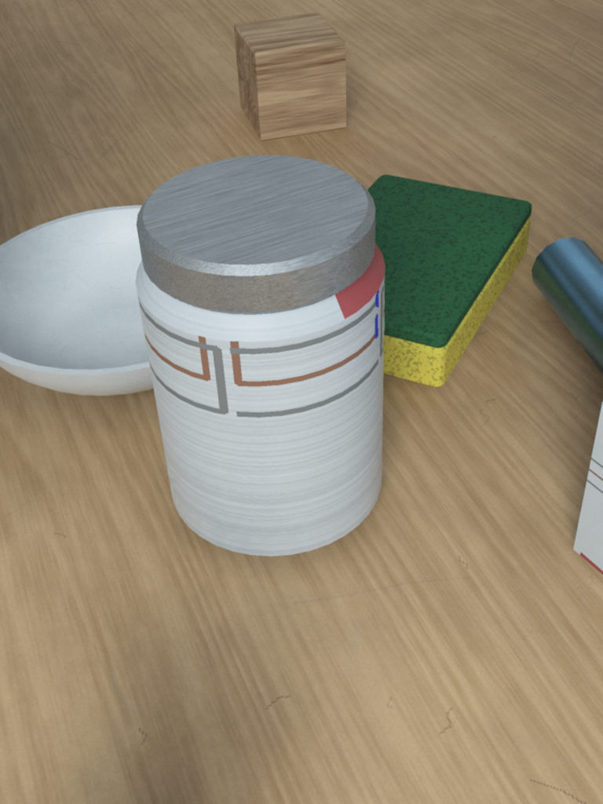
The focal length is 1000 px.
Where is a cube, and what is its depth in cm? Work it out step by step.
Location: (291, 75)
Edges: (285, 16), (301, 135)
Size in the image = √((301 − 285)² + (135 − 16)²) = 120 px
Actual size ≈ 6.7 cm
Depth = focal length × actual size ÷ size in the image = 1000 × 6.7 ÷ 120 = 55.8 cm
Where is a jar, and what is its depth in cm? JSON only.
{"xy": [265, 349], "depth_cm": 25.8}
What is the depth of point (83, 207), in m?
0.500
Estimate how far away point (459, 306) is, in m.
0.375
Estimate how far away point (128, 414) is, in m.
0.373
